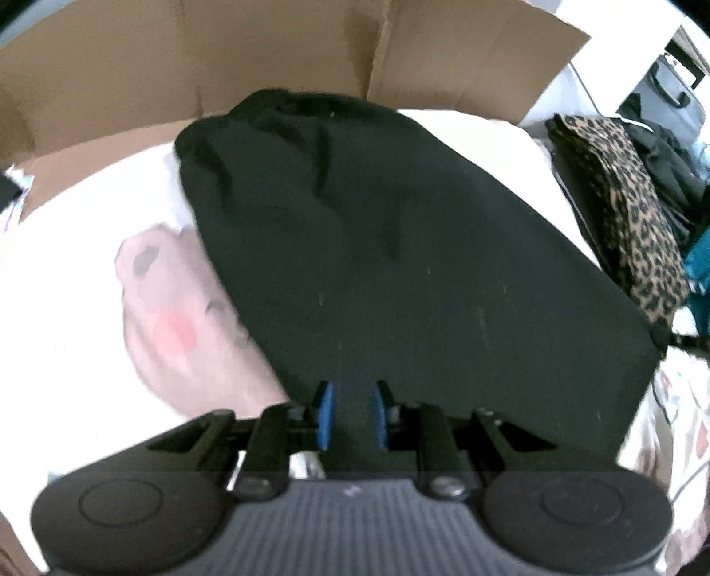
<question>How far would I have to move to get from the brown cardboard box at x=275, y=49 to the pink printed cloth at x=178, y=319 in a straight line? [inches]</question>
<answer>Just about 11.7 inches.</answer>
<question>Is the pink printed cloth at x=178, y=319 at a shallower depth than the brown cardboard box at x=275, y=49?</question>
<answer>Yes</answer>
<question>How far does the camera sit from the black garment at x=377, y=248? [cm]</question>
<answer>It's about 26.2 centimetres away.</answer>
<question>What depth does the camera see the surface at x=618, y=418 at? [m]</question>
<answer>About 0.233 metres from the camera.</answer>
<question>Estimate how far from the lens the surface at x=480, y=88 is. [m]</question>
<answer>Looks like 0.319 metres.</answer>
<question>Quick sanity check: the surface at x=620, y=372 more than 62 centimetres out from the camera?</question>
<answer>No</answer>
